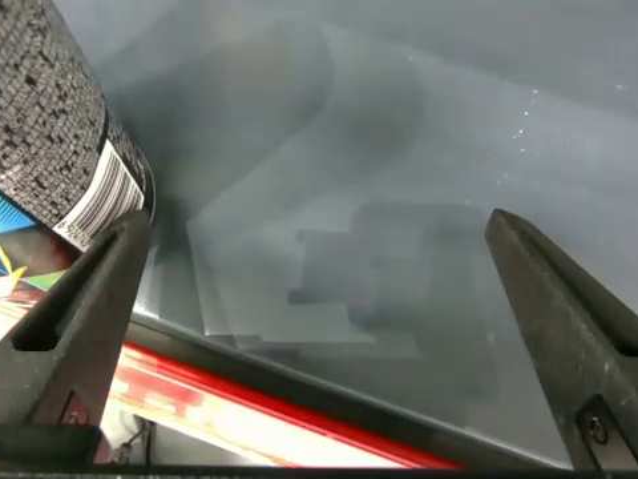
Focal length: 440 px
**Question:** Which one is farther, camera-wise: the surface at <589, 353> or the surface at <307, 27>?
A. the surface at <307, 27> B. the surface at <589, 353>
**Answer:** A

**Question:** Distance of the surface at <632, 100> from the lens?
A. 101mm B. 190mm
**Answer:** B

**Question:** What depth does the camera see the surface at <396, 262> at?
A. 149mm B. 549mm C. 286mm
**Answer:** A

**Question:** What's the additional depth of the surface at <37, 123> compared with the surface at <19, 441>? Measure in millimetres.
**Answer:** 22mm

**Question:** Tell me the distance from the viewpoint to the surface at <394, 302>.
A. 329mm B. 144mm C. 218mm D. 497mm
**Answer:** B

